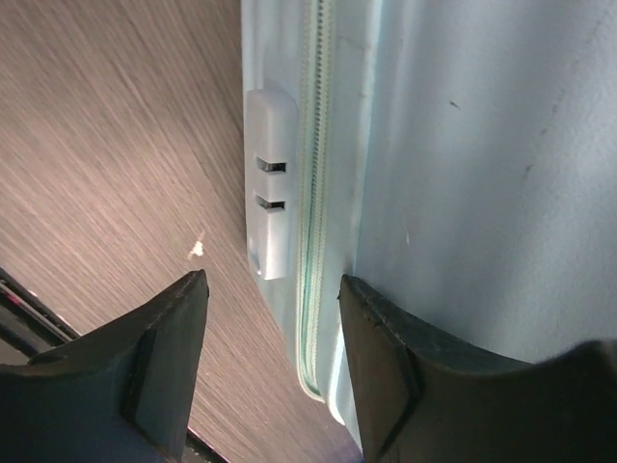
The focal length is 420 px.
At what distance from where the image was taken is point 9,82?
18.7 centimetres

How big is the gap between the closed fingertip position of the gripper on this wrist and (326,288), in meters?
0.029

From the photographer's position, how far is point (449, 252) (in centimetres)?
12.0

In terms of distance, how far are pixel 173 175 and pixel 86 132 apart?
0.053 metres

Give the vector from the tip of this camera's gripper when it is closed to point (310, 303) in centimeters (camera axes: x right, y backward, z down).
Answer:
(1.4, -2.9, 1.2)

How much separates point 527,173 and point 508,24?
0.032 m

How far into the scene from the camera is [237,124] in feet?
0.819

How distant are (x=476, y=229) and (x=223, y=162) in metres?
0.182

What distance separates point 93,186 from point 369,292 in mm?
180

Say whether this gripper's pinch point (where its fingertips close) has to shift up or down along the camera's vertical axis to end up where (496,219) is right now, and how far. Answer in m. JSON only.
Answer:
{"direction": "up", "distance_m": 0.022}

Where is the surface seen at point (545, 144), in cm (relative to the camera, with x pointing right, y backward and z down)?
(5.0, -9.2, -1.9)

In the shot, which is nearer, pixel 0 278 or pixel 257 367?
pixel 0 278

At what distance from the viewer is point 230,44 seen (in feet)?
0.740

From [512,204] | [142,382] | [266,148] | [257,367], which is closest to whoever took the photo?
[142,382]

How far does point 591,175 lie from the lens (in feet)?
0.291

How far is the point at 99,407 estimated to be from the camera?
2.36 inches

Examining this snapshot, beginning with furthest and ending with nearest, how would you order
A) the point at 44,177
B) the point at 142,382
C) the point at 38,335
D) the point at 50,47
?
the point at 38,335, the point at 44,177, the point at 50,47, the point at 142,382

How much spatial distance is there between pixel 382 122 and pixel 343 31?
0.090 feet

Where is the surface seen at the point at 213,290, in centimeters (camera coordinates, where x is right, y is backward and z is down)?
(-7.1, -30.7, 4.4)

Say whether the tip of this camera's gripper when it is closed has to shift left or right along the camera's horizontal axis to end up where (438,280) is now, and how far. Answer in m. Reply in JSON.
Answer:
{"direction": "right", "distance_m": 0.052}

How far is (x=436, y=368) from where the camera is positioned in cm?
6.4

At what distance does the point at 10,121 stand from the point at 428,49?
0.199 meters

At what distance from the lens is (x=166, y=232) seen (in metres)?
0.265

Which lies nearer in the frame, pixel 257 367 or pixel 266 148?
pixel 266 148

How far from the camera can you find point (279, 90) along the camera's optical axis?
0.520 ft

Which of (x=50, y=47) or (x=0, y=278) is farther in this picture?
(x=0, y=278)

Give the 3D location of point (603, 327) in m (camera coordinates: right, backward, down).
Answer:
(0.065, -0.096, 0.021)
